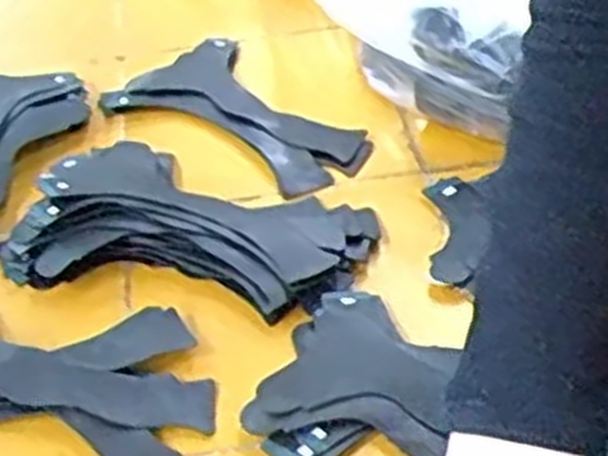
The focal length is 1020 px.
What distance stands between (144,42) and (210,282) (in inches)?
11.98

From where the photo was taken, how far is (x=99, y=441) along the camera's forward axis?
52.7 centimetres

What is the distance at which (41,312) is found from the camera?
0.603 m

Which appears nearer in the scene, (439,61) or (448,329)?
(448,329)

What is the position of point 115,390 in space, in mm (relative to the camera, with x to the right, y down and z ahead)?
(-101, 87, 539)

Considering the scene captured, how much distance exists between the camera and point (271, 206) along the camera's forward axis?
65.6cm

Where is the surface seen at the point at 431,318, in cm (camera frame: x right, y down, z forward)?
(7.4, 5.2, 58.5)

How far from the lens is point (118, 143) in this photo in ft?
2.288

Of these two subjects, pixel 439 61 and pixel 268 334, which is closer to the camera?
pixel 268 334

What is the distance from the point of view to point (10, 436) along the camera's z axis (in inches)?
21.17

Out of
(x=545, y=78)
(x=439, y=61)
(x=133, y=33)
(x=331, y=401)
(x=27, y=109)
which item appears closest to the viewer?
(x=545, y=78)

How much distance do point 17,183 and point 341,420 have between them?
0.300 meters

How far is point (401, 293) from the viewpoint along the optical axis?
597 millimetres

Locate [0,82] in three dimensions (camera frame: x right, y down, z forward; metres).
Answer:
(-0.225, -0.108, 0.753)

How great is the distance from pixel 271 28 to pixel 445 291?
32.7 centimetres

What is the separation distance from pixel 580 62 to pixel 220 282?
0.311m

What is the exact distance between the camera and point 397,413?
51.7cm

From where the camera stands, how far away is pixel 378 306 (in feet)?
1.907

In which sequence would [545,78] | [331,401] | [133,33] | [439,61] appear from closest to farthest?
[545,78], [331,401], [439,61], [133,33]

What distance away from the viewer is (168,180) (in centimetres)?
68.0

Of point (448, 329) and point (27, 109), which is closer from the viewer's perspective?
point (448, 329)

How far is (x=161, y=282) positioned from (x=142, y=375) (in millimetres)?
77

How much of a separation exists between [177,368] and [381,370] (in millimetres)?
115
